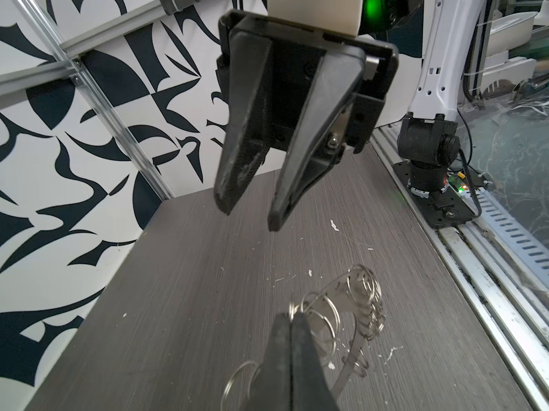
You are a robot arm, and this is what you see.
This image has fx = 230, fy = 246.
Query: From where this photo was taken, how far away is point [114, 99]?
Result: The camera is 70.3 cm from point [114, 99].
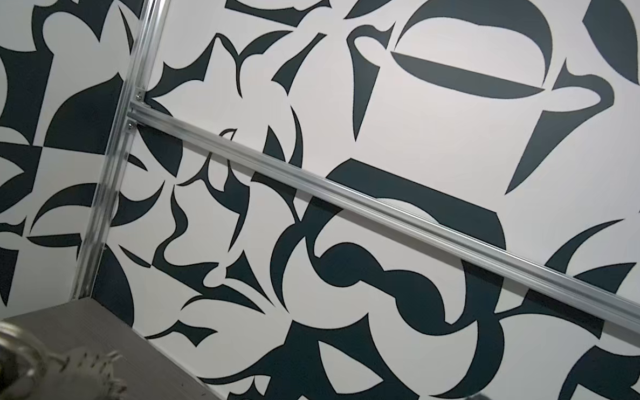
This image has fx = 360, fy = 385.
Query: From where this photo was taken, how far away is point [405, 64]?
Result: The camera is 57.6 cm from point [405, 64].
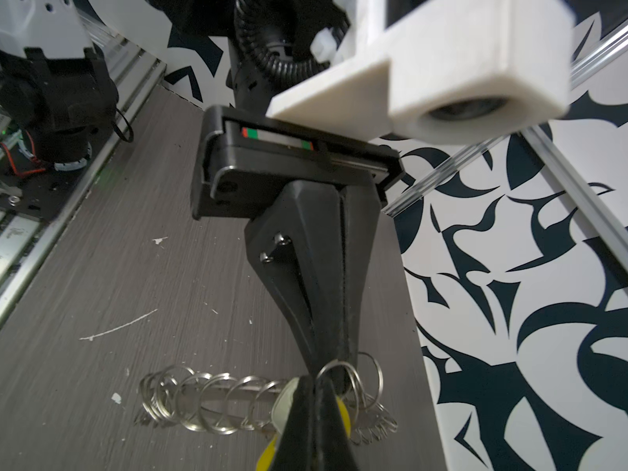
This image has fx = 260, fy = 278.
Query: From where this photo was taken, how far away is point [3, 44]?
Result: The camera is 24.0 cm from point [3, 44].
